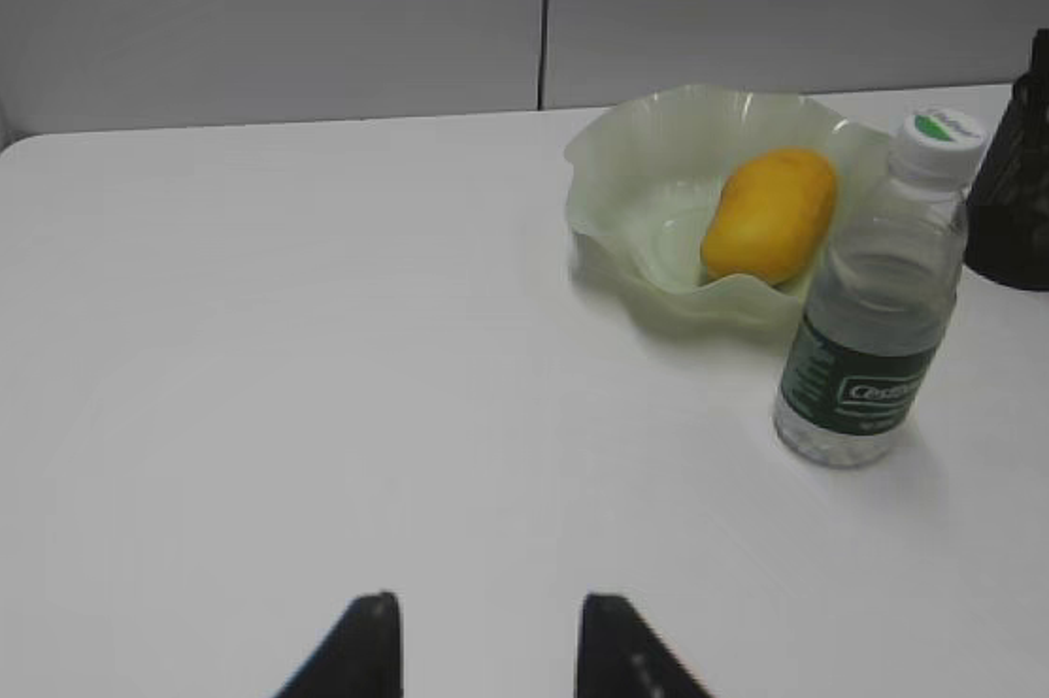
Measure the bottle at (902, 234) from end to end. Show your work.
Real size ≈ 17.1 cm
Edge pixels: (826, 465), (944, 110)
Size in pixels = √((944 - 826)² + (465 - 110)²) = 374 px
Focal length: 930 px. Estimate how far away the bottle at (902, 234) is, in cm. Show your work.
Depth = focal length × real size / size in pixels = 930 × 17.1 / 374 = 42.5 cm
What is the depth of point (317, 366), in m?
0.513
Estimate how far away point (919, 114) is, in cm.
36.3
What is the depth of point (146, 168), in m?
0.654
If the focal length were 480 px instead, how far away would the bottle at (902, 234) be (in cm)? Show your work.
Depth = focal length × real size / size in pixels = 480 × 17.1 / 374 = 21.9 cm
